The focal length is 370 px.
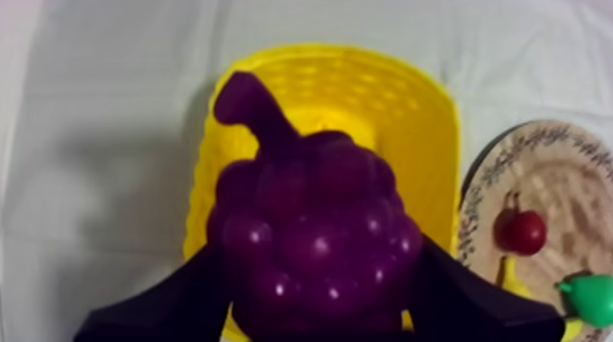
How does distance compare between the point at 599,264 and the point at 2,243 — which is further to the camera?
the point at 599,264

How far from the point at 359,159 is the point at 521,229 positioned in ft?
1.02

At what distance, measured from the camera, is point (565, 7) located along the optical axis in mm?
431

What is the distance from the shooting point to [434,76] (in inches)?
15.53

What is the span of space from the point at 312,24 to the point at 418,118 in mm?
172

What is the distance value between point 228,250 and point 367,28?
360 millimetres

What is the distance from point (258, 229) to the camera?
0.340 ft

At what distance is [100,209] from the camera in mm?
349

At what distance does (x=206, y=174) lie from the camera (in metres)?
0.26

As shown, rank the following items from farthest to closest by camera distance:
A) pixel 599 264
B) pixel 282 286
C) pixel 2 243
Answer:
pixel 599 264 > pixel 2 243 > pixel 282 286

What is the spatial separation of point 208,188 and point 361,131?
180 millimetres

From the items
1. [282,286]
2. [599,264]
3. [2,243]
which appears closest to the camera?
[282,286]

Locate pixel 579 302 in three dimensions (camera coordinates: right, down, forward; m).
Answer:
(0.325, 0.156, 0.332)

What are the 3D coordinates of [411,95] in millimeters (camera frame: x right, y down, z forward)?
(89, -65, 305)

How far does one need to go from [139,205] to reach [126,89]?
0.13 m

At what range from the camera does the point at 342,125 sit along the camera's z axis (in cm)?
37.7

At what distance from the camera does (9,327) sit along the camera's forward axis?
31.8 centimetres

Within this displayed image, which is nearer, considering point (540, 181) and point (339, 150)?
point (339, 150)

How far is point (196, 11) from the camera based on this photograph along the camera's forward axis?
391 mm

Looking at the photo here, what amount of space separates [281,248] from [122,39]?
1.287ft

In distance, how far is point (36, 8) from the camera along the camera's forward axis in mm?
367

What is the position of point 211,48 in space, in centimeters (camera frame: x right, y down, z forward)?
(-10.5, -13.5, 38.4)

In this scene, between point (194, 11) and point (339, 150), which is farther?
point (194, 11)
